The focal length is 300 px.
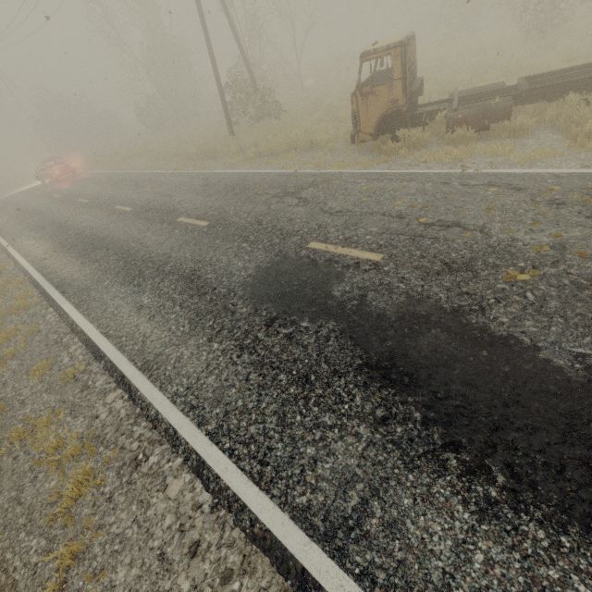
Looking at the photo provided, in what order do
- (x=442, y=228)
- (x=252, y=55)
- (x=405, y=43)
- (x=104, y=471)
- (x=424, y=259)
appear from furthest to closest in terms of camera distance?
1. (x=252, y=55)
2. (x=405, y=43)
3. (x=442, y=228)
4. (x=424, y=259)
5. (x=104, y=471)

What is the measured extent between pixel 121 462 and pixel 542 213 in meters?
6.91

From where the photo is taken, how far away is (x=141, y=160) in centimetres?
2072

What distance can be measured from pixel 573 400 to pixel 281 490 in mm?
2723

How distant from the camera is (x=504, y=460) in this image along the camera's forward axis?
243cm

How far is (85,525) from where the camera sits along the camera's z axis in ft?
10.2

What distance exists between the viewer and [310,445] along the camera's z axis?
2.97 metres

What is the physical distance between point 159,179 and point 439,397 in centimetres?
1464

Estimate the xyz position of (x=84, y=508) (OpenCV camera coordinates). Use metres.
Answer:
(-2.37, 2.38, 3.32)

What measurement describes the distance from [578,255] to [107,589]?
628 centimetres

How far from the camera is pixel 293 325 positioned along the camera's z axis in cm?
423

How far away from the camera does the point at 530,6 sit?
13.8 meters

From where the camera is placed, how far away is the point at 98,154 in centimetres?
2644

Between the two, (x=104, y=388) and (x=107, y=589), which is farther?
(x=104, y=388)

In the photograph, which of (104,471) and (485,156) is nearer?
(104,471)

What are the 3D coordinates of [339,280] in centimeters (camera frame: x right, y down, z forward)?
(69, -24, 465)

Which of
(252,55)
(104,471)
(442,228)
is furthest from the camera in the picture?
(252,55)

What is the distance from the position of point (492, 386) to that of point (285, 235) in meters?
4.52

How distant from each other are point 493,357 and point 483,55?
62.1 ft

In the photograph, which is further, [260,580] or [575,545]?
[260,580]

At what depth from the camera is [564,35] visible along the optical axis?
13.5 meters

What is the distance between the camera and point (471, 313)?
11.6ft
